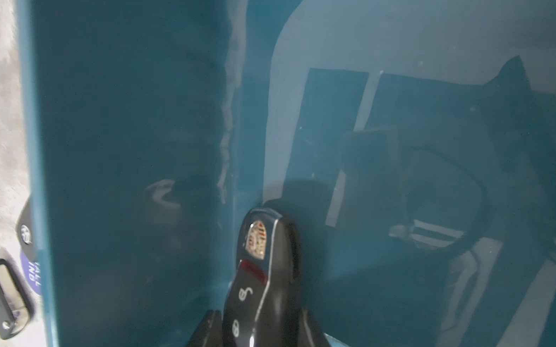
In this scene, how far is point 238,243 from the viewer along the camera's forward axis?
0.097 meters

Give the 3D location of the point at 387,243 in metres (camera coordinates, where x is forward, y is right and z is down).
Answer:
(0.092, 0.040, 0.025)

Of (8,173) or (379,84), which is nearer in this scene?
(379,84)

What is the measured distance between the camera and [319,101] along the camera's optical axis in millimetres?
95

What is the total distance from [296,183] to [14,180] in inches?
10.22

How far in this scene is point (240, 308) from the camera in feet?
0.263

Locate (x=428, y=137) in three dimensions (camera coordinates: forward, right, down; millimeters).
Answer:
(84, 50, -11)

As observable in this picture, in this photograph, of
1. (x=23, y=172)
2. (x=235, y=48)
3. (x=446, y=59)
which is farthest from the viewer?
(x=23, y=172)

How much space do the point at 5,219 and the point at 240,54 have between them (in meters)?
0.279

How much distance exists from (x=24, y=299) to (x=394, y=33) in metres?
0.334

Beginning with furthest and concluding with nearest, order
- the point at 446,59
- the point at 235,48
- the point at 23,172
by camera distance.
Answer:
the point at 23,172, the point at 235,48, the point at 446,59

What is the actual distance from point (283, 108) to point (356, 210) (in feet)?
0.158

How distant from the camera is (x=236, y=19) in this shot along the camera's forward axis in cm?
10.0

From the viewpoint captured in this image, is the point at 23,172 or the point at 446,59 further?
the point at 23,172

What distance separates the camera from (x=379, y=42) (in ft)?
0.280

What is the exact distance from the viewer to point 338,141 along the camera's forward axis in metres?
0.094

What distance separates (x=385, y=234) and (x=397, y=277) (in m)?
0.016

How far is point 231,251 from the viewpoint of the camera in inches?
4.41

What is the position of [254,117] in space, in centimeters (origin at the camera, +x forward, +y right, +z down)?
(10.4, -1.1, -2.3)

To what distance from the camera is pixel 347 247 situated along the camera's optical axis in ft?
0.316

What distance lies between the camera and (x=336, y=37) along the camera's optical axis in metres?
0.090

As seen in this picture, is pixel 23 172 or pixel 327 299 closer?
pixel 327 299

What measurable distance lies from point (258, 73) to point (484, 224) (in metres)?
0.094
